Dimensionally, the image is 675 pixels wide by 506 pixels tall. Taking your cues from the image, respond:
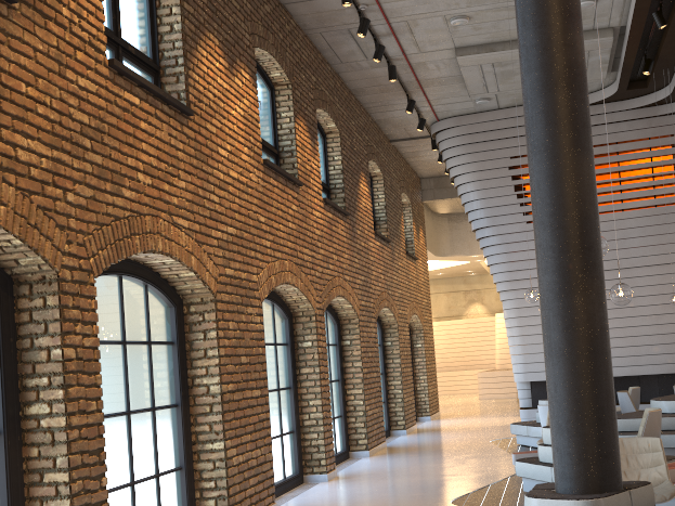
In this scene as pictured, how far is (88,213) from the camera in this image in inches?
260

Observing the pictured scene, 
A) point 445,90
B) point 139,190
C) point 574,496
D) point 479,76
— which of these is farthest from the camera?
point 445,90

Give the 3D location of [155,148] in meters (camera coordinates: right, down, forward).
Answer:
(-1.47, -0.84, 7.88)

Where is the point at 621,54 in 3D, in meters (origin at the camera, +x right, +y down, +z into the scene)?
(4.55, -3.17, 15.34)

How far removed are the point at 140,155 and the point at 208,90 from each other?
6.47ft

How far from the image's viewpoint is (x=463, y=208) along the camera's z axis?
30424 millimetres

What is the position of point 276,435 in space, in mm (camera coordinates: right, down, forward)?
(-742, 2229, 11617)

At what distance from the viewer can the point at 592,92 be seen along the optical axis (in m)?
17.6

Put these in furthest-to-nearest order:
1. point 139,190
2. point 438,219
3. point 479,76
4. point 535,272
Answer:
point 438,219
point 535,272
point 479,76
point 139,190

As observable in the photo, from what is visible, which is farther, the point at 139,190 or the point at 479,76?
the point at 479,76

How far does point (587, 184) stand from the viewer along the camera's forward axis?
5340 mm

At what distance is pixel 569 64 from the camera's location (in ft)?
17.7

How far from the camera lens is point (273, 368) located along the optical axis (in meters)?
11.8

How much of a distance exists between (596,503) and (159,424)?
4.44 metres

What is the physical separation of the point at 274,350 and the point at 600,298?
704 centimetres

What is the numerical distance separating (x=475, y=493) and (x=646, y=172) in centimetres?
1055

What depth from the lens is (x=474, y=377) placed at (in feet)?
118

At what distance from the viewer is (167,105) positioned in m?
8.28

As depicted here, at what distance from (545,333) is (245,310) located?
15.9 ft

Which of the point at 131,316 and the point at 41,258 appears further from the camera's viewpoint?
the point at 131,316

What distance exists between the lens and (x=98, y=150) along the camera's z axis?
686 cm

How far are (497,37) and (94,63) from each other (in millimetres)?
8532
